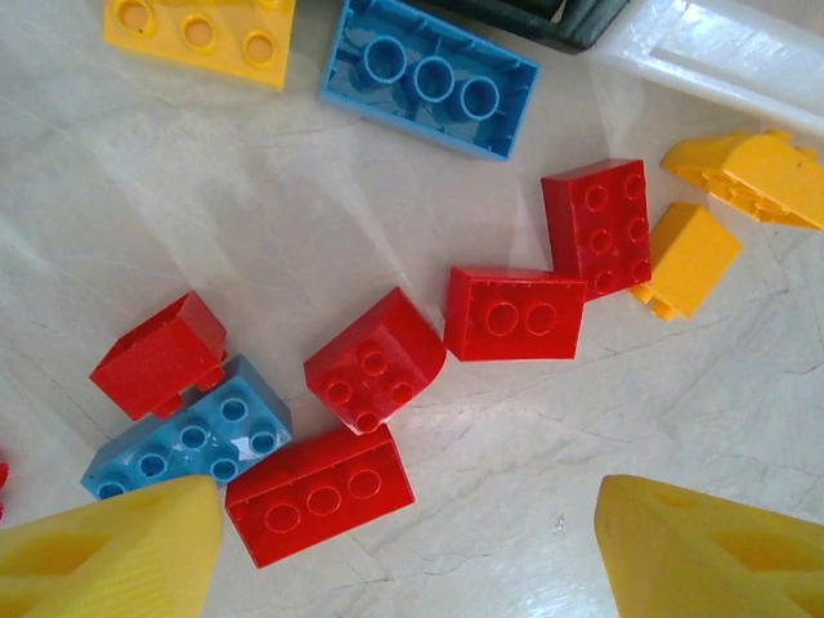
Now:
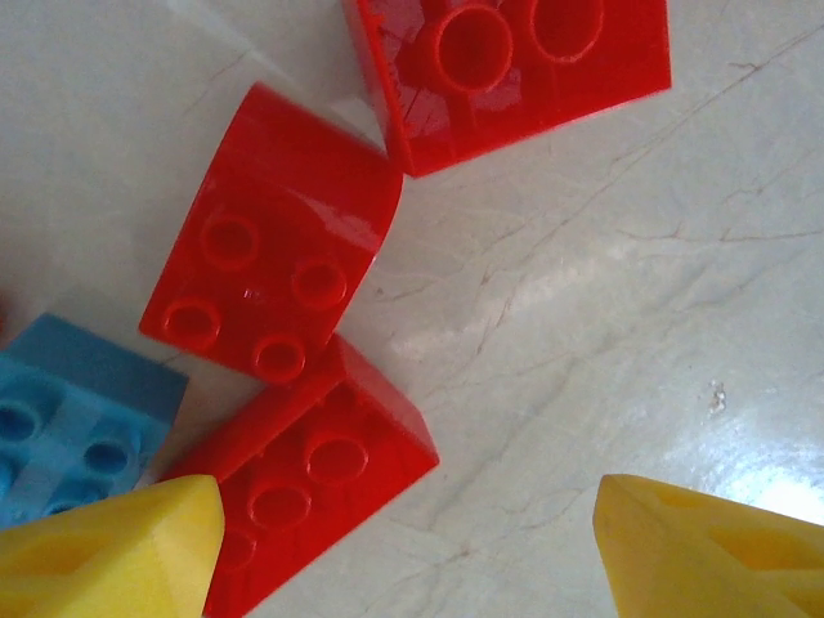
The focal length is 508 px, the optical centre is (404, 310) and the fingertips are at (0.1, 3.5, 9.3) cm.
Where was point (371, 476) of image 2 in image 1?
[376, 499]
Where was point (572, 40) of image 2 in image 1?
[540, 327]
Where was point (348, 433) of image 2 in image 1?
[376, 470]
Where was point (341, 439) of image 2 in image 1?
[372, 472]
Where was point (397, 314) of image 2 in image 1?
[411, 415]
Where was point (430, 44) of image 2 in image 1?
[485, 311]
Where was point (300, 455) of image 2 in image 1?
[347, 474]
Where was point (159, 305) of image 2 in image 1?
[325, 378]
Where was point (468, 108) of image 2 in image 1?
[491, 340]
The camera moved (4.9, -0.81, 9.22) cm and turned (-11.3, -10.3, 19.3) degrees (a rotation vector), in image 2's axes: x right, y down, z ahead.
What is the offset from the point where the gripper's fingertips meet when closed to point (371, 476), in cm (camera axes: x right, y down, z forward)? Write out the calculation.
Same point in image 1: (376, 499)
Lens distortion: small
Without the rotation = (376, 499) rotated by (11.3, 10.3, -19.3) degrees = (511, 379)
Disparity in x = 511 - 371 = 140 px
Pixels from centre = 511 - 404 = 107 px
Depth = (focal length * move right - pixels from centre * move ahead) / disparity = (508 * 4.9 - 107 * 9.22) / 140 = (2489.2 - 986.54) / 140 = 1502.66 / 140 = 10.7 cm
Right of the camera = (x - centre x) * depth / focal length = (371 - 404) * 10.7 / 508 = -0.7 cm
Down from the camera = (y - centre y) * depth / focal length = (476 - 310) * 10.7 / 508 = 3.5 cm
Offset = (right, down, depth) - fingertips = (-0.7, 3.5, 10.7) - (0.1, 3.5, 9.3) = (-0.8, 0.0, 1.4) cm
Between the fingers? maybe
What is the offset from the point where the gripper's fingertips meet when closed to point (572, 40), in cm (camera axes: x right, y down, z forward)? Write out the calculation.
Same point in image 1: (540, 327)
Lens distortion: small
Without the rotation = (540, 327) rotated by (11.3, 10.3, -19.3) degrees = (627, 159)
Disparity in y = 159 - 40 = 119 px
Pixels from centre = 159 - 310 = -151 px
Depth = (focal length * move down - pixels from centre * move ahead) / disparity = (508 * (-0.81) - (-151) * 9.22) / 119 = (-411.48 - (-1392.22)) / 119 = 980.74 / 119 = 8.2 cm
Right of the camera = (x - centre x) * depth / focal length = (572 - 404) * 8.2 / 508 = 2.7 cm
Down from the camera = (y - centre y) * depth / focal length = (40 - 310) * 8.2 / 508 = -4.4 cm
Offset = (right, down, depth) - fingertips = (2.7, -4.4, 8.2) - (0.1, 3.5, 9.3) = (2.6, -7.9, -1.1) cm
Between the fingers? no
